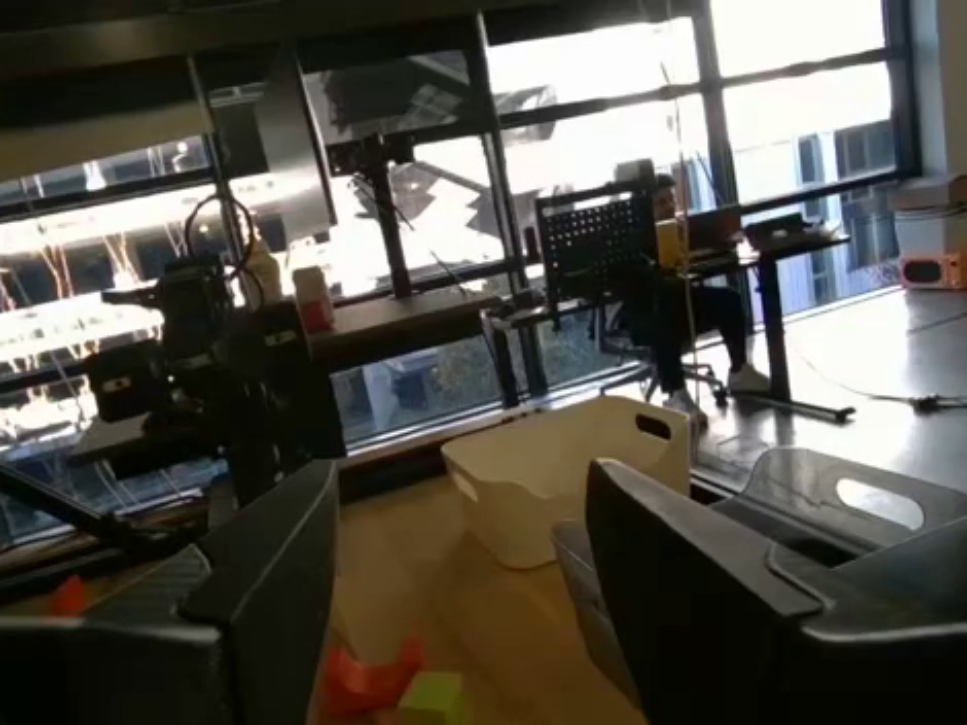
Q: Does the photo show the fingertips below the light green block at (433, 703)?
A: No.
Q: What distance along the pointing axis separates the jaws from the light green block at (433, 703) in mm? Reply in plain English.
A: Something like 181 millimetres.
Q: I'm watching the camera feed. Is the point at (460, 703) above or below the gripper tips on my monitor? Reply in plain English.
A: The point at (460, 703) appears below the gripper tips in the image.
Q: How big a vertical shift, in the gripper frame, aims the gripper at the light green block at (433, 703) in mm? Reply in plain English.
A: Nudge it 241 millimetres down.
